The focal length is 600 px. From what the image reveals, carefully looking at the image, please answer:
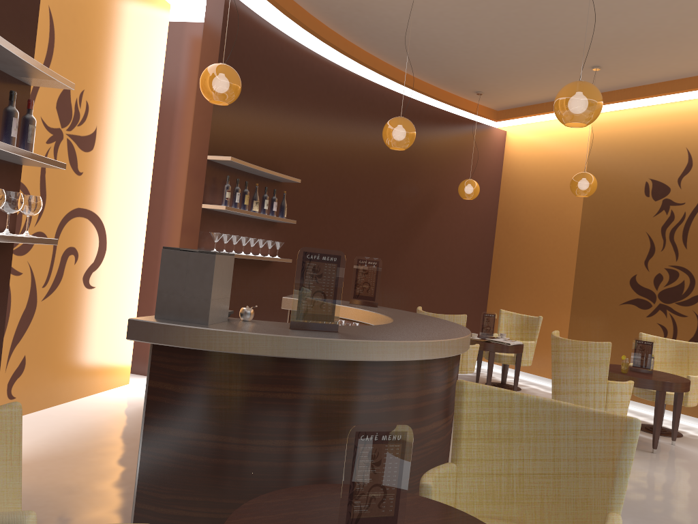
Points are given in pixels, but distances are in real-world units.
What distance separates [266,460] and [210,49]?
407 cm

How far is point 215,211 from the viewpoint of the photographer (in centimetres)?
571

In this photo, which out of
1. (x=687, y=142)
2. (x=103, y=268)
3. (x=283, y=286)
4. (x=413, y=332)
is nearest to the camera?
(x=413, y=332)

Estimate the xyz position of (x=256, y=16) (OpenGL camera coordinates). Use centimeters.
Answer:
(-92, 243, -600)

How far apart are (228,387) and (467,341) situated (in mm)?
1558

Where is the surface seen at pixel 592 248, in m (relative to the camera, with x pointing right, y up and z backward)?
(3.34, 0.18, -8.27)

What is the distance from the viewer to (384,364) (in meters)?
3.03

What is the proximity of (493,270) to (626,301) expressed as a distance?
227 centimetres

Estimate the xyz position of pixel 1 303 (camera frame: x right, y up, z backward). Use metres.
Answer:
(-1.91, -0.23, -3.33)

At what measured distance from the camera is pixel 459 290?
9.30 meters

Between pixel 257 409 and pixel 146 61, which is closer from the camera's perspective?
pixel 257 409

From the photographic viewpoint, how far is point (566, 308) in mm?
8521

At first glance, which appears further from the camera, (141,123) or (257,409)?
(141,123)

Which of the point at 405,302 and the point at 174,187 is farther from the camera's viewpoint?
the point at 405,302

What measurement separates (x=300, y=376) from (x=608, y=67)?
5.91 m

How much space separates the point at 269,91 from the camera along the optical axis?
20.7 feet

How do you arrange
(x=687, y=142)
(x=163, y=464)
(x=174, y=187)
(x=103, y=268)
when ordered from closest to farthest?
(x=163, y=464), (x=103, y=268), (x=174, y=187), (x=687, y=142)

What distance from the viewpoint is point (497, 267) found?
9.60 metres

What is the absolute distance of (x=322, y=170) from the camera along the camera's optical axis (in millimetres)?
7243

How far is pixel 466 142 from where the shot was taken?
9.17 meters

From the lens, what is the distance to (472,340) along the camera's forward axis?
720cm

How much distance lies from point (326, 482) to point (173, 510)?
71 cm

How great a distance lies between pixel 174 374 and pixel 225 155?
3.40 m
